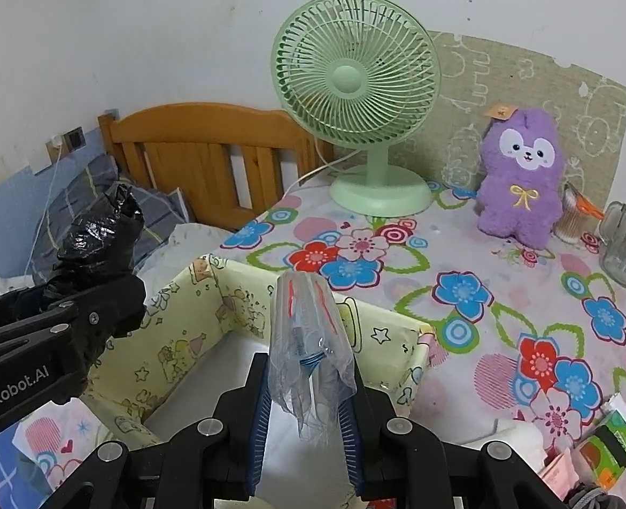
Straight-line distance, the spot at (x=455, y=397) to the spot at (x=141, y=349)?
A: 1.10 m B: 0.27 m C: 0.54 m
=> B
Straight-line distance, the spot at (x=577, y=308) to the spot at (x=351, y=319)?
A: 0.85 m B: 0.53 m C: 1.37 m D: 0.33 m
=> D
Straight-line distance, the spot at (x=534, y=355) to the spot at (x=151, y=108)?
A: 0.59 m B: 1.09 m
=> B
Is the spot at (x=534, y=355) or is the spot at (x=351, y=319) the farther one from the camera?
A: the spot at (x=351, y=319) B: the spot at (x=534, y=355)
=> B
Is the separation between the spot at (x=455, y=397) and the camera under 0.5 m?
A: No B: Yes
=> B
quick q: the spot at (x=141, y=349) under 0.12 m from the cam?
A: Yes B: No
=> B
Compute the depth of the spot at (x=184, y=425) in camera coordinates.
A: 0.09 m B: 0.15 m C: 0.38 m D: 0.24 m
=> D
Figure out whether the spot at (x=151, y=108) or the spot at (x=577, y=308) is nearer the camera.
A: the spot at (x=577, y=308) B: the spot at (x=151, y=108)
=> A
